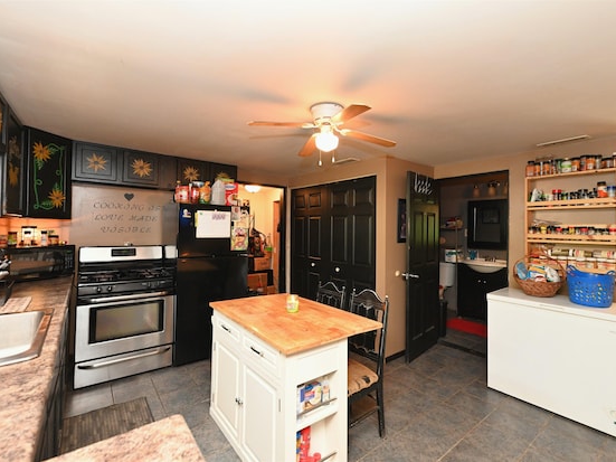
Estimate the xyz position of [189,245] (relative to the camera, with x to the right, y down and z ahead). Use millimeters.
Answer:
(-1259, 153, 3187)

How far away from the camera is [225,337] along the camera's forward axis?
2146mm

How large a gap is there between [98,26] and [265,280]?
15.7 feet

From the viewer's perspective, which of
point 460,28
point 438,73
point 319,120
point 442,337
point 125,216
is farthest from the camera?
point 442,337

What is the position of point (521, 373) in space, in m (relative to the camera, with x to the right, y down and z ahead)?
(1.87, 1.25, 2.70)

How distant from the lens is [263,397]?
67.8 inches

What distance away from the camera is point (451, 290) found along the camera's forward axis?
521cm

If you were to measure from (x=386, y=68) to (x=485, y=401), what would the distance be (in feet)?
9.26

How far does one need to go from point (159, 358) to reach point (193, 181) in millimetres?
1929

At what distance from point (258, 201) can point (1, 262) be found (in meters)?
4.63

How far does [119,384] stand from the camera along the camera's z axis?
2.80 m

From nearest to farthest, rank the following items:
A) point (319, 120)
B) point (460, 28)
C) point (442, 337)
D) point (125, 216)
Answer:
point (460, 28) → point (319, 120) → point (125, 216) → point (442, 337)

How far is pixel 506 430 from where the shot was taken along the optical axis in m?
2.30

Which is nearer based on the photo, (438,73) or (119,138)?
(438,73)

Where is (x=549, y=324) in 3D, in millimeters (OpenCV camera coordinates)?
(2008, 781, 2558)

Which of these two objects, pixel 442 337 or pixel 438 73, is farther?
pixel 442 337

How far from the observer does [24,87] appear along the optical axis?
1817mm

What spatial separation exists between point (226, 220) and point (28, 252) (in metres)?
1.74

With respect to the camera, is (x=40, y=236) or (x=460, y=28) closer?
(x=460, y=28)

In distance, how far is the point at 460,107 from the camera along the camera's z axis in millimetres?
2065

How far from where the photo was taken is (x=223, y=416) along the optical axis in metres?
2.18

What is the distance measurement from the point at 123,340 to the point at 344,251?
8.49 feet

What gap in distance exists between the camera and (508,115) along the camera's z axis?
7.22 feet
